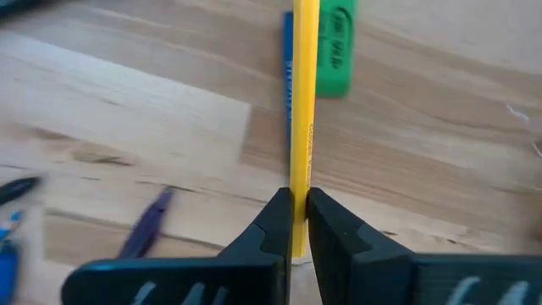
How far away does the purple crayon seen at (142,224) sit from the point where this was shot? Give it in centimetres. 15.8 centimetres
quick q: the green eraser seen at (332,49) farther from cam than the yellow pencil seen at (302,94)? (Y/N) Y
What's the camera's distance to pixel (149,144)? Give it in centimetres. 14.6 centimetres
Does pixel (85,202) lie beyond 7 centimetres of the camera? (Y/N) Y
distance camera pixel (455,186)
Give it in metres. 0.153 metres
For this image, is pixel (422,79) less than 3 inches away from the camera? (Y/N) N
